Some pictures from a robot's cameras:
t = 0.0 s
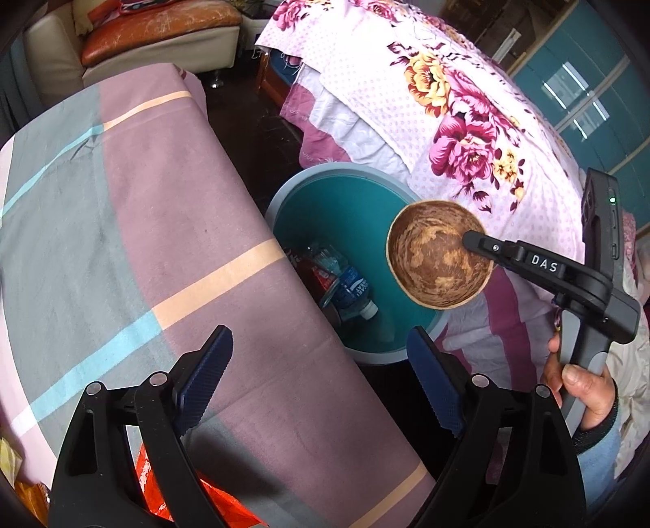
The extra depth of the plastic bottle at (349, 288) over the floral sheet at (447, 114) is 12.0 centimetres.
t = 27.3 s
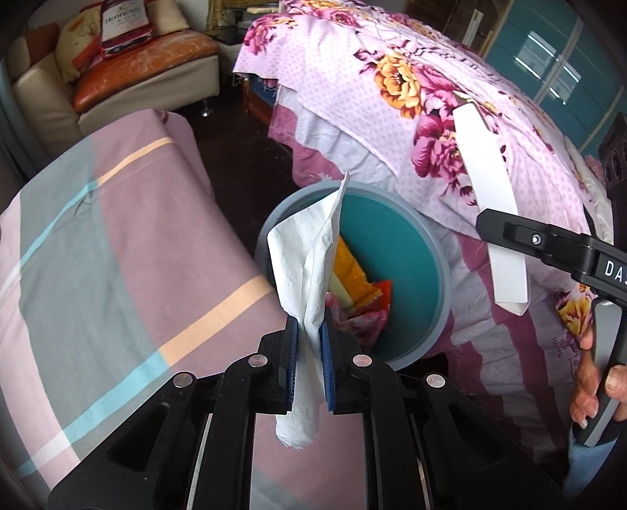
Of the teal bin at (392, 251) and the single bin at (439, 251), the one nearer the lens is the single bin.
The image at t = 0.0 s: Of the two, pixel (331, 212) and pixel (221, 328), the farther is pixel (331, 212).
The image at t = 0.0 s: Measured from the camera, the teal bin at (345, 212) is 36.2 centimetres away.
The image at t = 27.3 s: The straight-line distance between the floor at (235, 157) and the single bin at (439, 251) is 89.5 centimetres.
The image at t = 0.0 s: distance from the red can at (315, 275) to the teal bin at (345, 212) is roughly 10.5 centimetres
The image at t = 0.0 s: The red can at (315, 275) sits 38.0 centimetres from the camera.
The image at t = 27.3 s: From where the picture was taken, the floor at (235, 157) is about 92.2 centimetres away.
